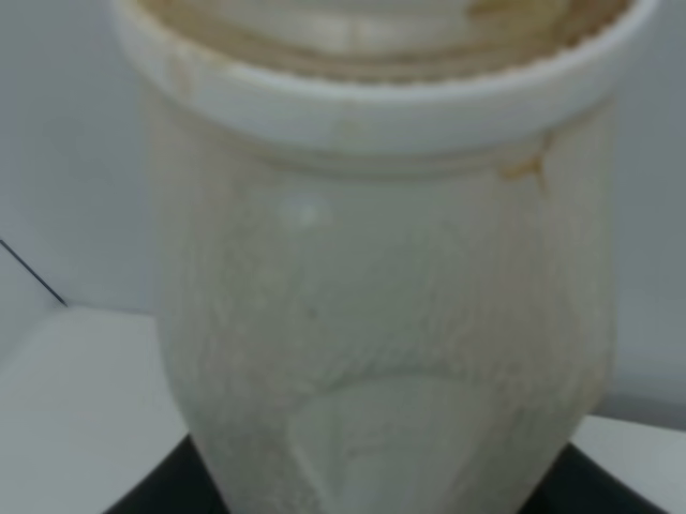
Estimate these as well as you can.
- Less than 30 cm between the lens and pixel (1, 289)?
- Nope.
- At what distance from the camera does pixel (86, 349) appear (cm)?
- 62 cm.
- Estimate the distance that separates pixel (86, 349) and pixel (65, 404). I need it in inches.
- 3 in.
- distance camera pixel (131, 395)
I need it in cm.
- 54 cm.
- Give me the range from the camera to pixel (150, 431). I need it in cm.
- 49 cm.
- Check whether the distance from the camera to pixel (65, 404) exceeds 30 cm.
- Yep.
